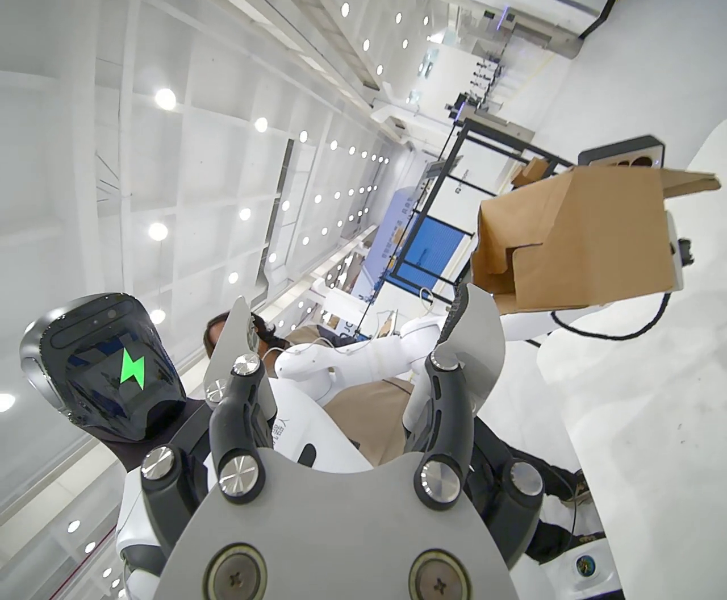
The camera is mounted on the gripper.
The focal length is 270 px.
**Please determine how far apart the spot at (373,437) and the spot at (83,519) are. [centimetres]**
482

**So how far is the spot at (194,301) from the spot at (58,146)? [centimetres]**
252

**For my depth test, please say which of the spot at (58,146) and the spot at (106,420) is the farther object.**
spot at (58,146)

**Between the spot at (199,203) and the spot at (106,420), how far is it? [centimetres]**
391

**So how far away from us is the spot at (74,280) in this picture? [centimetres]**
264

**Which one's nearer, the spot at (199,203) or the spot at (373,437)?**
spot at (373,437)

